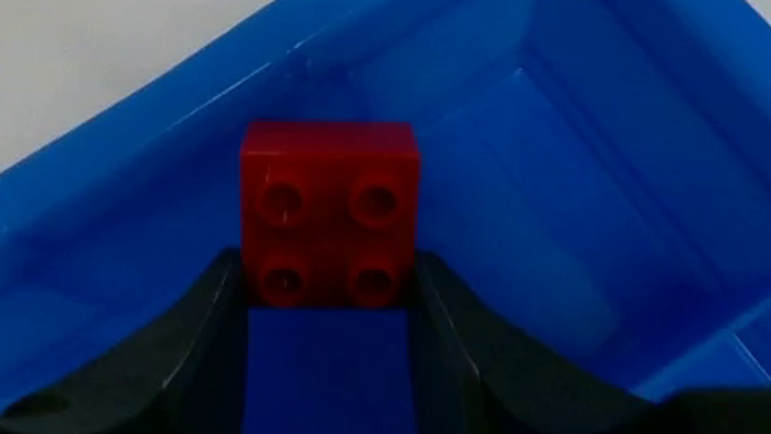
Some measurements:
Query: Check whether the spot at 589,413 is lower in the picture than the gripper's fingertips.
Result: yes
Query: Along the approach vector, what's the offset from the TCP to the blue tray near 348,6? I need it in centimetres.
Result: 2.8 centimetres
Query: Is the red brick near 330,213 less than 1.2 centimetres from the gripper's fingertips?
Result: no
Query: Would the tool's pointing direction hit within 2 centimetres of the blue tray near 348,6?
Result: no
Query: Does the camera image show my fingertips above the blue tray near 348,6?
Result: no
